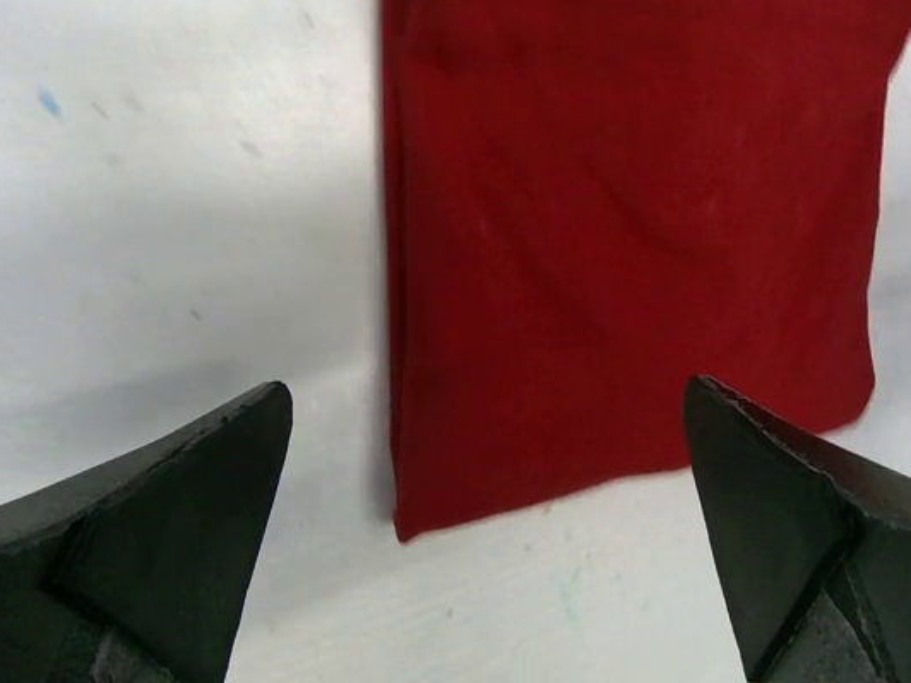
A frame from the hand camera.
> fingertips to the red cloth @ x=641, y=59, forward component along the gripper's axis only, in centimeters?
Around 13.3 cm.
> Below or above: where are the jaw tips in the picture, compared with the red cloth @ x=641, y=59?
Below.
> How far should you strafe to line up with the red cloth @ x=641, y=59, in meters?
0.050 m right.
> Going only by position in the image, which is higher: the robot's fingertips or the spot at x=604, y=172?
The spot at x=604, y=172.
